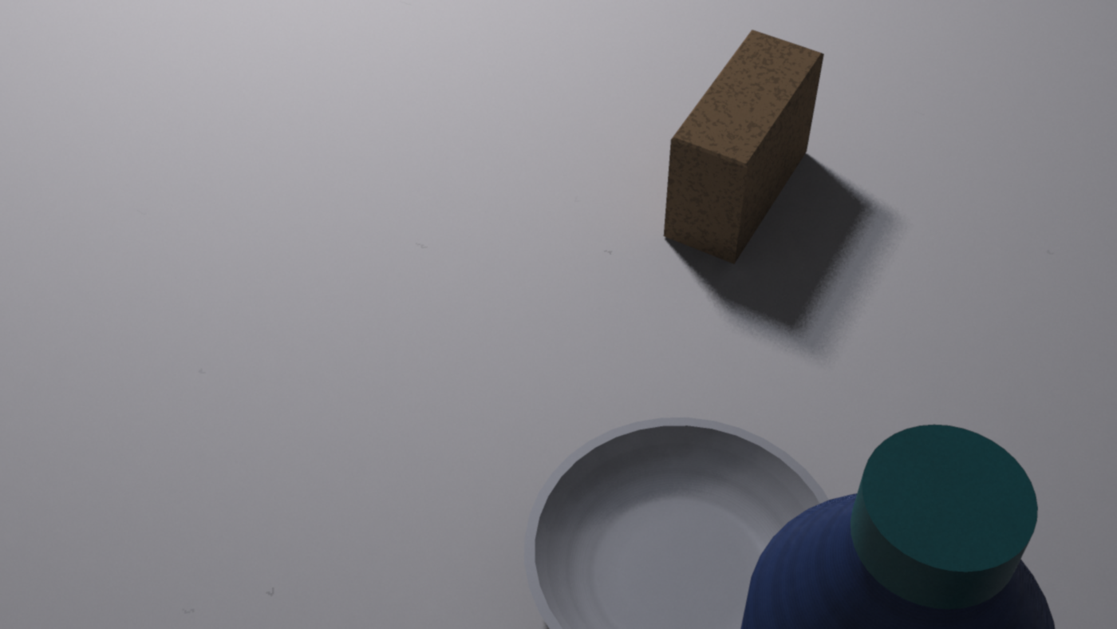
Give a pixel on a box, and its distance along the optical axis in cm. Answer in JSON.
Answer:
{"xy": [741, 145], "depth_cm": 45.2}

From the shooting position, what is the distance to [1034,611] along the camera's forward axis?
0.265 m

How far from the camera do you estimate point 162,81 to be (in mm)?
546

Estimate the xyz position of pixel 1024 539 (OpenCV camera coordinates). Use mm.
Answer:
(79, 38, 237)

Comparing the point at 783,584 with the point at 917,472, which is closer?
the point at 917,472

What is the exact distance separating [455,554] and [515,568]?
18 mm

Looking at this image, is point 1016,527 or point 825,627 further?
point 825,627

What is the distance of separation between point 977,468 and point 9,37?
455mm

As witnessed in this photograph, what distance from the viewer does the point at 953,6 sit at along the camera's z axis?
57.3cm

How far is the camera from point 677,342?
1.513 ft

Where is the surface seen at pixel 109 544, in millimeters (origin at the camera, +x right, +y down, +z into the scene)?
(-133, 68, 413)

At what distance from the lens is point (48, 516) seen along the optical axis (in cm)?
42.0

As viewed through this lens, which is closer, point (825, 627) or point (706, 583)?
point (825, 627)

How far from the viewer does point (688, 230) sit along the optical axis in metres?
0.482

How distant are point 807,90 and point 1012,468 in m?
0.256

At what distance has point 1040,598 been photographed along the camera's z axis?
0.899 ft

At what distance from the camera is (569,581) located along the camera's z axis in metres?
0.396

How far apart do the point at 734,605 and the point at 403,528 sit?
100 mm
